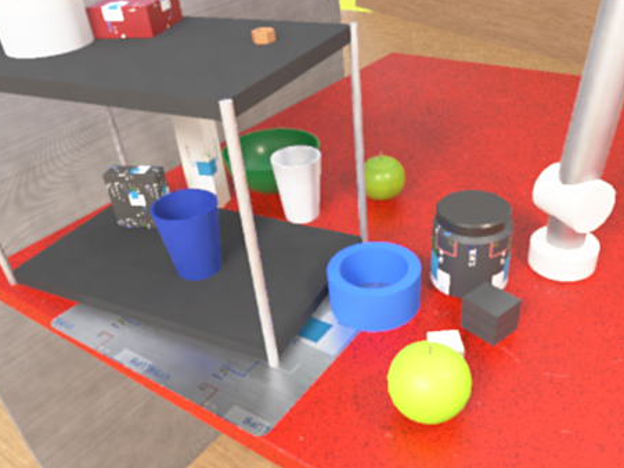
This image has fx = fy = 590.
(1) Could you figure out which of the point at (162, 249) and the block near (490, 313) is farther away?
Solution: Probably the point at (162, 249).
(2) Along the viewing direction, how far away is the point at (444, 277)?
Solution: The point at (444, 277) sits about 65.6 cm away.
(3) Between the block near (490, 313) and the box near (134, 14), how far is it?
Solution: About 47.3 cm.
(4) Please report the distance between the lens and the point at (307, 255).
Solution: About 73.7 cm from the camera.
